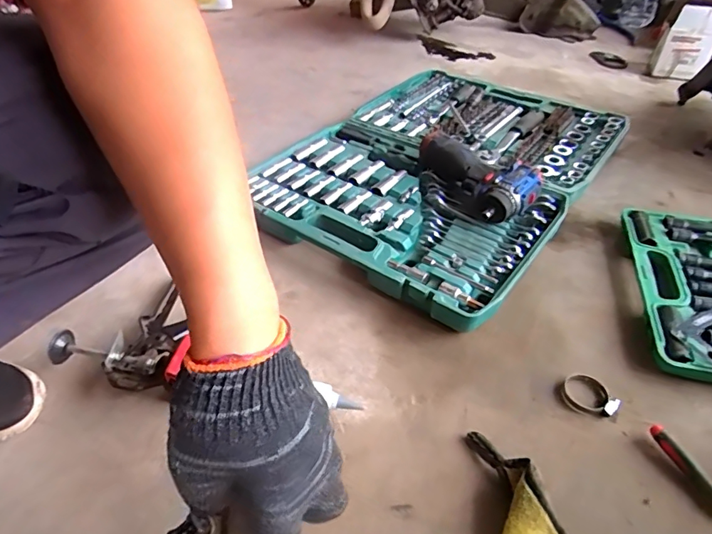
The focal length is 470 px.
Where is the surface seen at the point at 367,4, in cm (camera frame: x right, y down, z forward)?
(3.2, -73.2, 132.8)

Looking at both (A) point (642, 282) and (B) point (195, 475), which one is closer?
(B) point (195, 475)

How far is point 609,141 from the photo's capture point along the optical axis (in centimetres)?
84.4

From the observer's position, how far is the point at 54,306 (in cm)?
43.8

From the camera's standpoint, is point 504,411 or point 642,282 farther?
point 642,282

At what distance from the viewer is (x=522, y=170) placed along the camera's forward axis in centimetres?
69.0

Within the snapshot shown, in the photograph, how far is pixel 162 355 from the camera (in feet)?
1.70

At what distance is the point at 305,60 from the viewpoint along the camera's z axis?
1316mm

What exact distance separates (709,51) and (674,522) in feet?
4.03

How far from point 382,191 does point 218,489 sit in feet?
1.84

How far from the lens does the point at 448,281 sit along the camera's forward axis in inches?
23.34

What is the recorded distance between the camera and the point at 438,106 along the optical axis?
38.21 inches

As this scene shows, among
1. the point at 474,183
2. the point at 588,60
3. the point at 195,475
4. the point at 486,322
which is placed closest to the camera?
the point at 195,475

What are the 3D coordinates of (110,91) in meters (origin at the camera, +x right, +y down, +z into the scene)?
(-0.134, -0.096, 0.260)

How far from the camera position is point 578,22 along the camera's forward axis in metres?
1.42

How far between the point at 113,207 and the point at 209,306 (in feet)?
0.41

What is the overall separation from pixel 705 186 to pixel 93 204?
0.94 metres

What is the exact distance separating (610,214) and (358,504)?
0.60 m

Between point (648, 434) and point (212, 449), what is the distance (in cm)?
43.9

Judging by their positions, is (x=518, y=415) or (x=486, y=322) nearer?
(x=518, y=415)

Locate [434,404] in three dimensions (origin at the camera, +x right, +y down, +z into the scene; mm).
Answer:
(84, 148, 508)

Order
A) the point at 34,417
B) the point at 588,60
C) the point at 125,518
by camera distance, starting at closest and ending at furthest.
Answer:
the point at 125,518 → the point at 34,417 → the point at 588,60

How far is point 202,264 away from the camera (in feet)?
0.86
